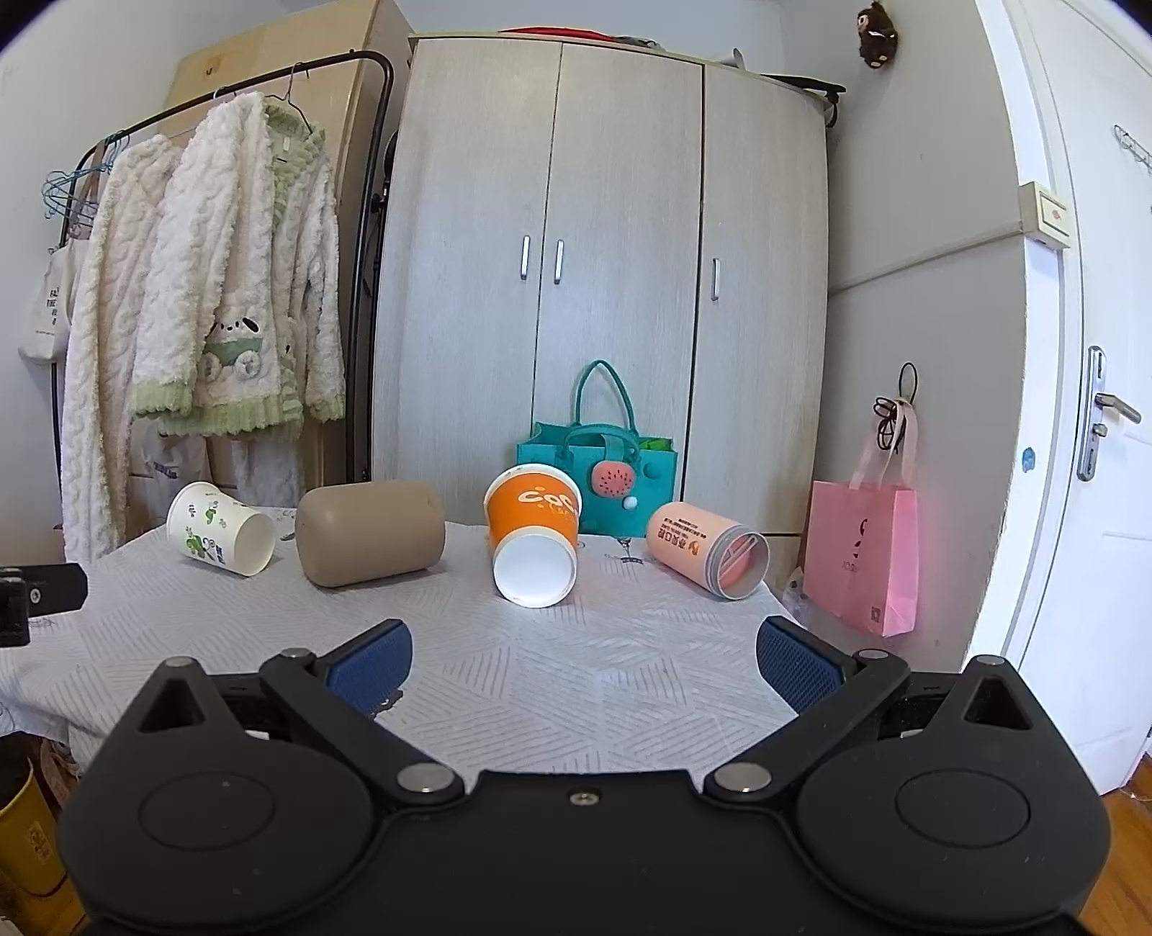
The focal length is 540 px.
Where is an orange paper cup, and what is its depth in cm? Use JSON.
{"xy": [533, 505], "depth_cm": 40.8}
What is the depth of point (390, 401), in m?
1.08
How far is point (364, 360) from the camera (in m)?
1.25
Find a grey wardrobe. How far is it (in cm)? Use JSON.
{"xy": [626, 206], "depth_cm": 104.6}
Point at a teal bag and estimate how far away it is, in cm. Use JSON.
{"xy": [621, 469], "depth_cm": 95.0}
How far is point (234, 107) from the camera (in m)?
0.57
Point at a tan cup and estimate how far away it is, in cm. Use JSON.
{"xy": [713, 551], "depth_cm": 40.8}
